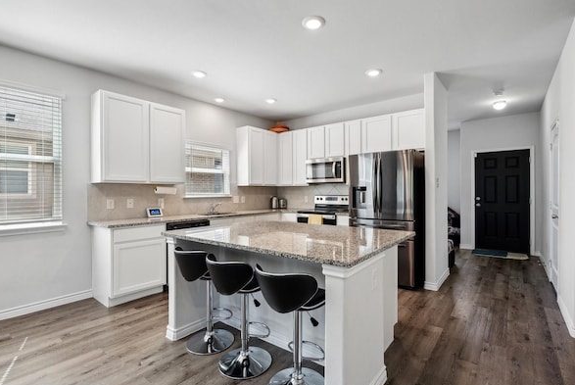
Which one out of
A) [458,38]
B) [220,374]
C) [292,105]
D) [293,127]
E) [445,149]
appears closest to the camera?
[220,374]

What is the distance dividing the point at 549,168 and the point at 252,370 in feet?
15.7

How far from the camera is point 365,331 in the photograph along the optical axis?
1725 millimetres

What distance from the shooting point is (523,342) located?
2.39m

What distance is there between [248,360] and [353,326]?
3.12 ft

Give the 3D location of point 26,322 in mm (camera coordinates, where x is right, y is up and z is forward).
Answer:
(-2476, -1240, 2879)

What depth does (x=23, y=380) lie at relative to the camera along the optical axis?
200 cm

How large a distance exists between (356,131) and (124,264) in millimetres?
3606

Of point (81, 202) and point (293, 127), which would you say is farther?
point (293, 127)

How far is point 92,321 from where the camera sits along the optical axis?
2.90 meters

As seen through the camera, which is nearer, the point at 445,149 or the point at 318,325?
the point at 318,325

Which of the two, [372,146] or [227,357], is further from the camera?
[372,146]

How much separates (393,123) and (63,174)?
4170 mm

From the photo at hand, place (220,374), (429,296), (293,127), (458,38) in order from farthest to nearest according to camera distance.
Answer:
(293,127) > (429,296) > (458,38) > (220,374)

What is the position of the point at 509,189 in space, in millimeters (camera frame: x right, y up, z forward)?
(4314, 57, 5701)

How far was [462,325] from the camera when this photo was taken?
2.71 metres

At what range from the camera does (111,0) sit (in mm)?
2255

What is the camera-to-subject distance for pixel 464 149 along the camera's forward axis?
20.2 ft

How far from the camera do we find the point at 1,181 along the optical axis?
296 cm

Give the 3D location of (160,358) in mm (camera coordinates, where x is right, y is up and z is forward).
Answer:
(-954, -1242, 2251)

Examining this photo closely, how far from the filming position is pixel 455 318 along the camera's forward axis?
286 cm

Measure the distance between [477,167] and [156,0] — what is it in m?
6.20

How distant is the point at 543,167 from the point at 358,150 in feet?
10.8
